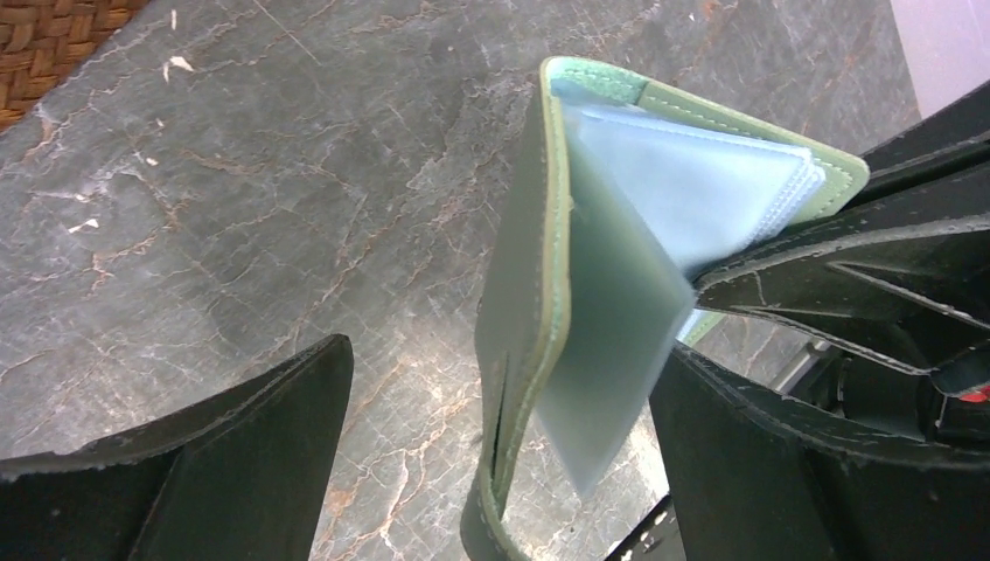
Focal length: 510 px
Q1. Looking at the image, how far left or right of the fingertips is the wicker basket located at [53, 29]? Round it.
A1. 14 centimetres to the left

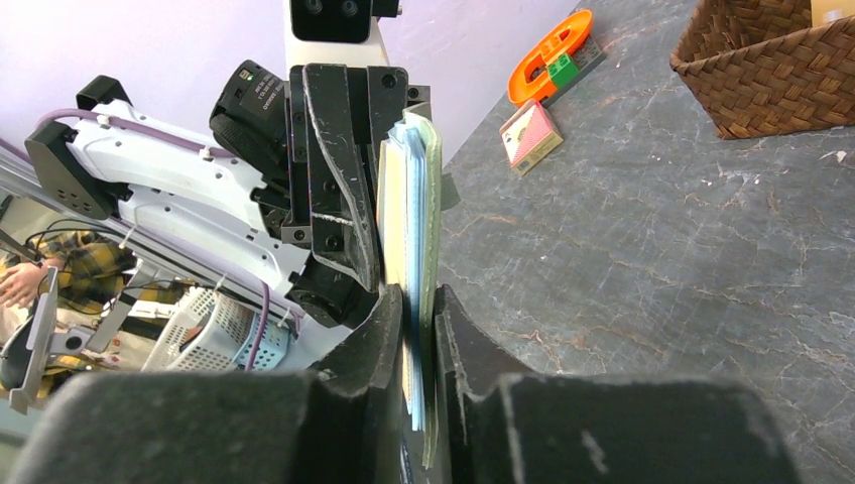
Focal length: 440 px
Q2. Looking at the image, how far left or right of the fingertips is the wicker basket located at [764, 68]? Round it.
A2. 20 centimetres to the right

